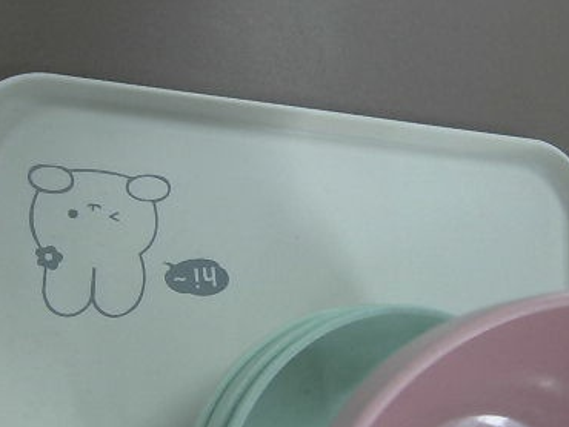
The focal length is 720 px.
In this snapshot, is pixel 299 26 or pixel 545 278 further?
pixel 545 278

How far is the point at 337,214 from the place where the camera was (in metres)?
0.34

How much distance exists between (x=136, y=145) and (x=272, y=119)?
0.07 metres

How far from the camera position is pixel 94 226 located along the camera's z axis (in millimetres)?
299

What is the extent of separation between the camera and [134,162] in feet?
1.02

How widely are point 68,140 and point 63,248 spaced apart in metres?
0.05

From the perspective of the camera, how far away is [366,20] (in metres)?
0.36

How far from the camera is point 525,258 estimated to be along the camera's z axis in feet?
1.22

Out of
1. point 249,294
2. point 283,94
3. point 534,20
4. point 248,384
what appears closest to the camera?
point 248,384

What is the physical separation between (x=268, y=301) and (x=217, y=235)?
3.8 centimetres

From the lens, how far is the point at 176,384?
30.1 centimetres

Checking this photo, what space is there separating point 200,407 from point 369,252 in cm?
10.8

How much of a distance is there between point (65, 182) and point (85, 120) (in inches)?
1.12

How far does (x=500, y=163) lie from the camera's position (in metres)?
0.38

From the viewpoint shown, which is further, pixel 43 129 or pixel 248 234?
pixel 248 234

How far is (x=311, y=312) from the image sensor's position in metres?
0.33

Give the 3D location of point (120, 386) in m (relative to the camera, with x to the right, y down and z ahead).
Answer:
(-0.068, 0.072, 0.293)

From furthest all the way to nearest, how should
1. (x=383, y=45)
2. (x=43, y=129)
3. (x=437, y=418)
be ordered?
(x=383, y=45) > (x=43, y=129) > (x=437, y=418)

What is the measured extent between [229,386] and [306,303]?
83 mm

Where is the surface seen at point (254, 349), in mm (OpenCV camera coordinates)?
(-13, 59, 307)

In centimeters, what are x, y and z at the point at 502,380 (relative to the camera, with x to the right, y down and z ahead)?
(6.2, 4.8, 20.8)

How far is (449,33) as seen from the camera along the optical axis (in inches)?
14.99

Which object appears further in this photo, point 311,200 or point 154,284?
point 311,200
